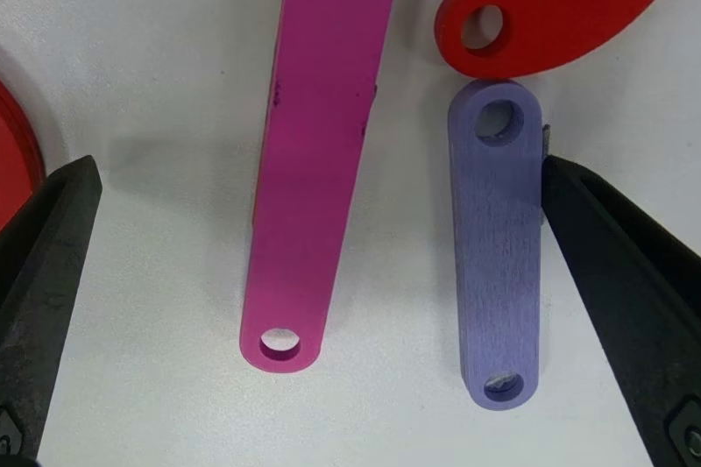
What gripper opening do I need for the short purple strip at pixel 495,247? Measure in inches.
~0.7 in

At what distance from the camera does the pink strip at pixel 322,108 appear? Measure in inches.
~4.4 in

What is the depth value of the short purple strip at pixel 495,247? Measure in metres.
~0.129 m

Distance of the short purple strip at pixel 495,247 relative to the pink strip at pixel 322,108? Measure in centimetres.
~5.3 cm

